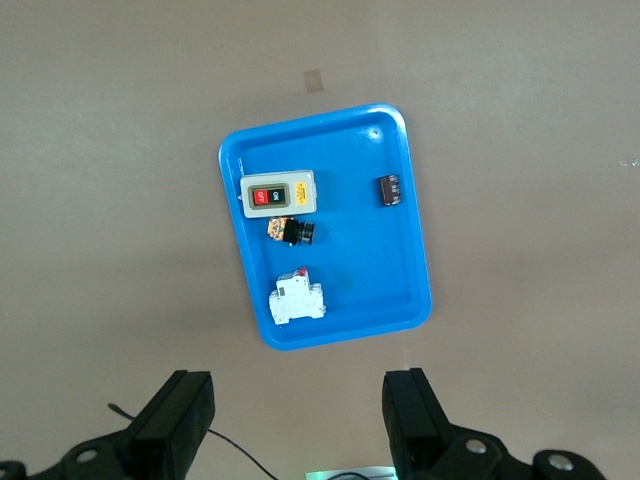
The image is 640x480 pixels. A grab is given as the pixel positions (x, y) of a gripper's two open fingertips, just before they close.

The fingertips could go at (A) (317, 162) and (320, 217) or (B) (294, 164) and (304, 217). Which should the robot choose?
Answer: B

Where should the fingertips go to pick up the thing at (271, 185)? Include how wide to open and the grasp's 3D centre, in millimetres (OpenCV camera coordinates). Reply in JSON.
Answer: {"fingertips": [[278, 165], [283, 220]], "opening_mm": 78, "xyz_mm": [-60, -73, 552]}

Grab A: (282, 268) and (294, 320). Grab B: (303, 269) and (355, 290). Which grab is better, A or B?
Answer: A

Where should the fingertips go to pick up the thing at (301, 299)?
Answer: [[289, 265], [305, 317]]

